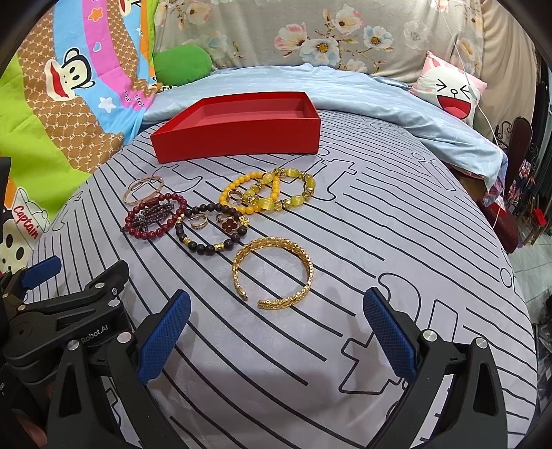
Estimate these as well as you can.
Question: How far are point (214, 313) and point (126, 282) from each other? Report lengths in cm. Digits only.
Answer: 8.8

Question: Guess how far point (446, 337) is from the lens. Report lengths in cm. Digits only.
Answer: 10.5

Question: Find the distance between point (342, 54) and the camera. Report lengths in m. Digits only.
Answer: 0.844

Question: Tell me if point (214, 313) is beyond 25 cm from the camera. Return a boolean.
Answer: False

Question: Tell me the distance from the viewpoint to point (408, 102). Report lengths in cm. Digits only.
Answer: 56.0

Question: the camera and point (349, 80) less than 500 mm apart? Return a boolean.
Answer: False

